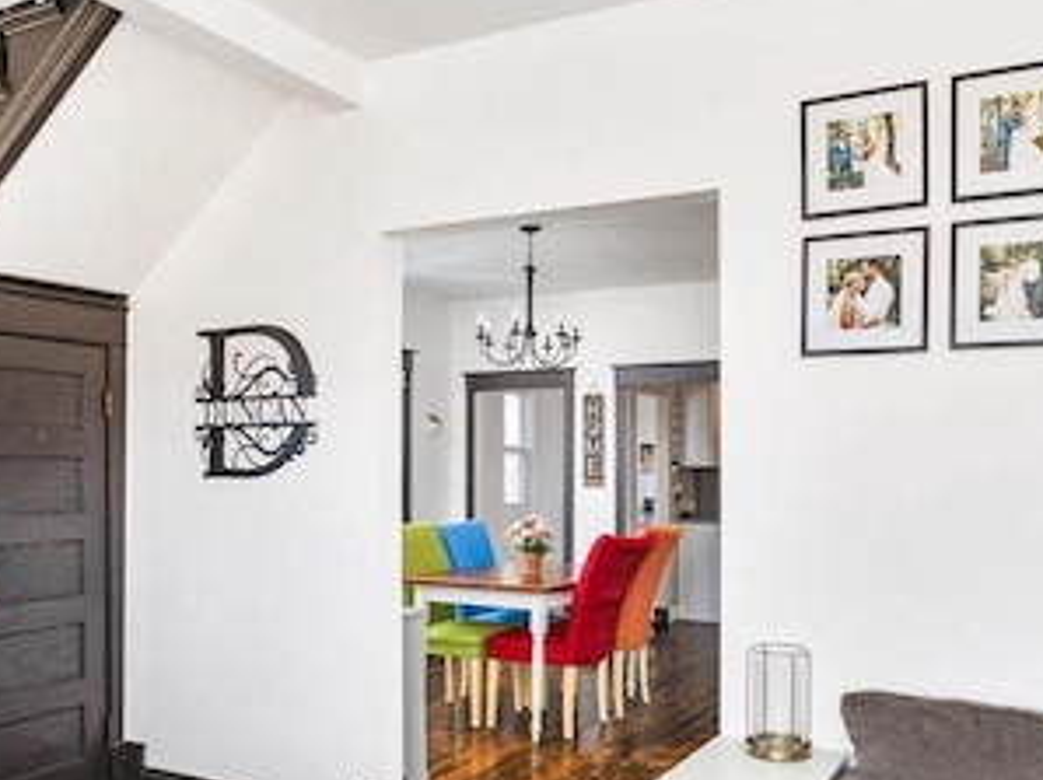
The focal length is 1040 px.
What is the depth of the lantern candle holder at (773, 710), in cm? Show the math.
Edge pixels: (778, 642), (777, 763)
True span: about 32.2 cm
Span in the image = sqrt((778 - 777)^2 + (763 - 642)^2) = 121 px
Distance = focal length * true span / span in the image = 1040 * 32.2 / 121 = 276.8 cm
